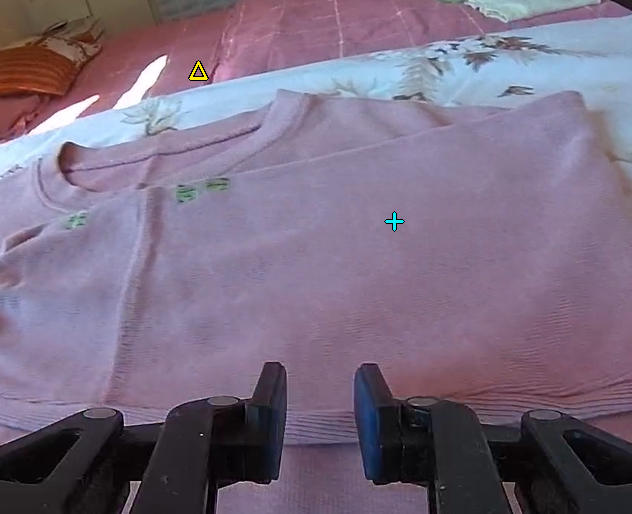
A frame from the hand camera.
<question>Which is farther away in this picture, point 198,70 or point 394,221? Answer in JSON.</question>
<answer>{"answer": "point 198,70"}</answer>
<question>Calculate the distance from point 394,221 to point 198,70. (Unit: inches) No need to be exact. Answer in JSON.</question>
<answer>{"answer_in": 48}</answer>
